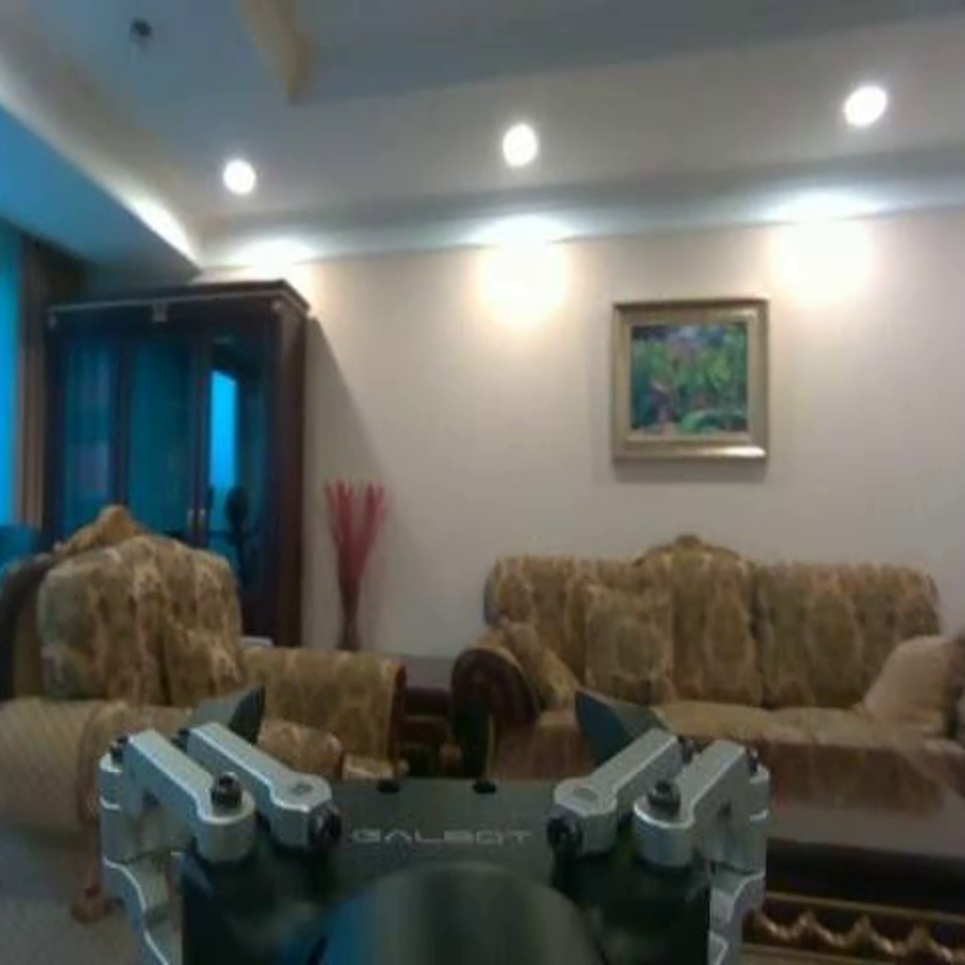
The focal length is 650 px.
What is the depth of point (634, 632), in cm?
310.1
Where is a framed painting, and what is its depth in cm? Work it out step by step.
Location: (690, 380)
Endpoints: (612, 380), (768, 380)
Size in the image = 768 - 612 = 156 px
Real size: about 80.3 cm
Depth = focal length * real size / size in the image = 650 * 80.3 / 156 = 334.6 cm
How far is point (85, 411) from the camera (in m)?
3.948
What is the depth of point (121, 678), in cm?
177.8
